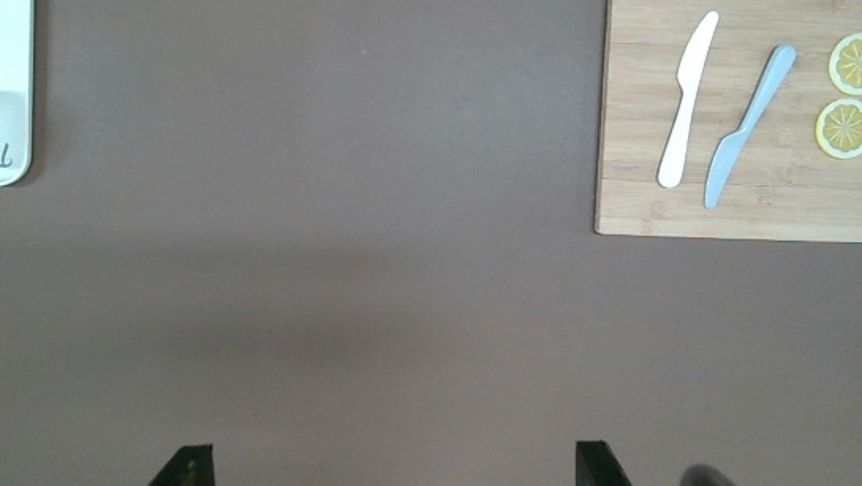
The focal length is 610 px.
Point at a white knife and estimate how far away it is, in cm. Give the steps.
Pixel: (690, 68)
Endpoints: (665, 185), (704, 16)
Size in pixels = sqrt((704 - 665)**2 + (185 - 16)**2) = 173 px
Physical size ~ 16.8 cm
Distance = focal length * physical size / size in pixels = 610 * 16.8 / 173 = 59.2 cm
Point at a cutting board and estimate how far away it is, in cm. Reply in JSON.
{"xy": [788, 190], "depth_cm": 61.0}
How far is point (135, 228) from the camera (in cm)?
61.9
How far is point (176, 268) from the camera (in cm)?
62.4
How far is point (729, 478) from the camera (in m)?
0.655
